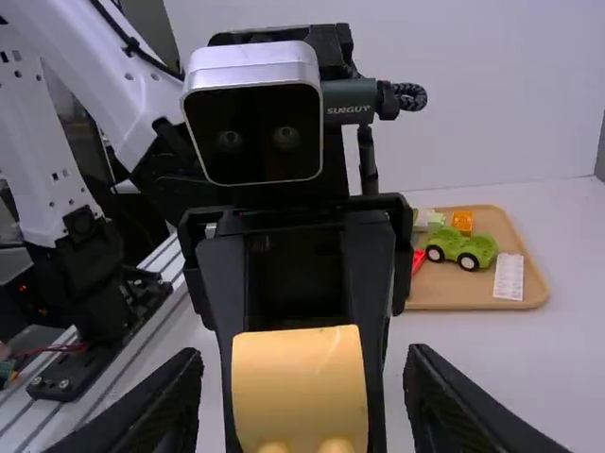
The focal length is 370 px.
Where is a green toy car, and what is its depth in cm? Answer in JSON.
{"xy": [474, 252], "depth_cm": 49.8}
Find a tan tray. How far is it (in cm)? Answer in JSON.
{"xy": [441, 287], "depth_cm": 49.1}
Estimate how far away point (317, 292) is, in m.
0.154
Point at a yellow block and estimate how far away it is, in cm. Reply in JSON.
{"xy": [297, 379], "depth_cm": 8.5}
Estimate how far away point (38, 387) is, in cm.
39.5
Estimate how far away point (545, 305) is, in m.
0.431
